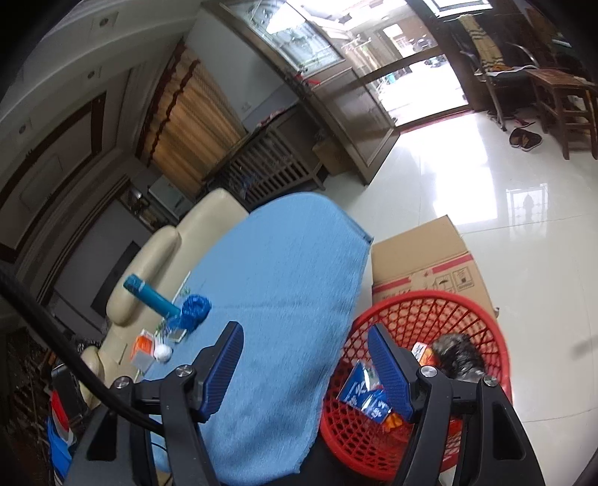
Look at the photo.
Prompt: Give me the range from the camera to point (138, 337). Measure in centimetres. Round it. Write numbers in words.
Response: sixty-five centimetres

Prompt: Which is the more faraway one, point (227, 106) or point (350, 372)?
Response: point (227, 106)

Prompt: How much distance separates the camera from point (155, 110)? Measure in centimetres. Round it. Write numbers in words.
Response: two hundred sixty centimetres

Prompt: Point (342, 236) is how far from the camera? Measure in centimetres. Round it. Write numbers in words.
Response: forty centimetres

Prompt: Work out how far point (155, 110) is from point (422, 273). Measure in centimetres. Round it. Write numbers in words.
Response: four hundred thirty-three centimetres

